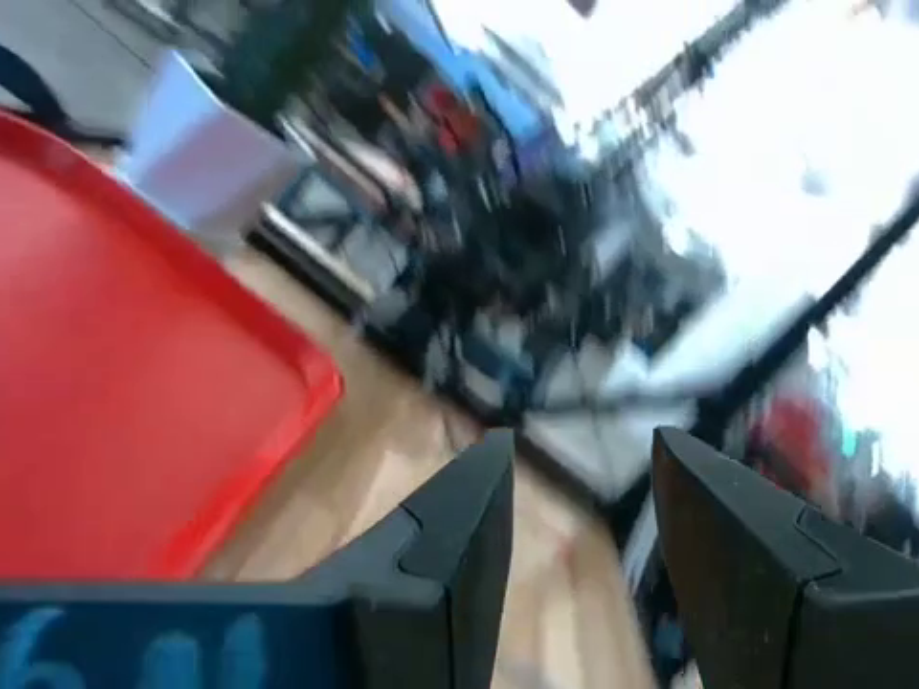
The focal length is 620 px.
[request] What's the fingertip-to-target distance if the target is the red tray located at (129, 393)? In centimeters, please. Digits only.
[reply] 37.3
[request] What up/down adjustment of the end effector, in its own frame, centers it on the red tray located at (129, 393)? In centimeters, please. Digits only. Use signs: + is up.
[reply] -9.8
